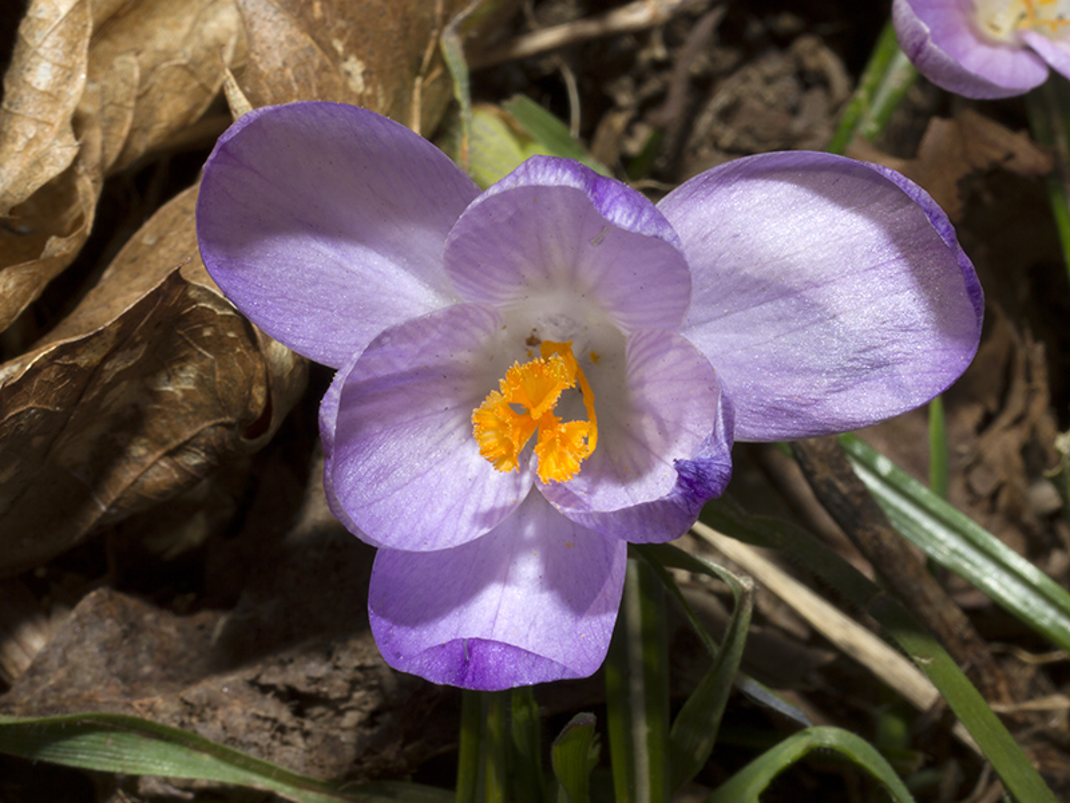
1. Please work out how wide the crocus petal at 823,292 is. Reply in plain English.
About 2.2 centimetres across.
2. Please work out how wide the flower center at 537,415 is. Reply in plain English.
About 1.0 centimetres across.
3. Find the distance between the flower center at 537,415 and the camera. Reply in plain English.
It's 9.5 centimetres away.
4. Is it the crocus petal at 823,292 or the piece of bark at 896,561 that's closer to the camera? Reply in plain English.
I'd say the crocus petal.
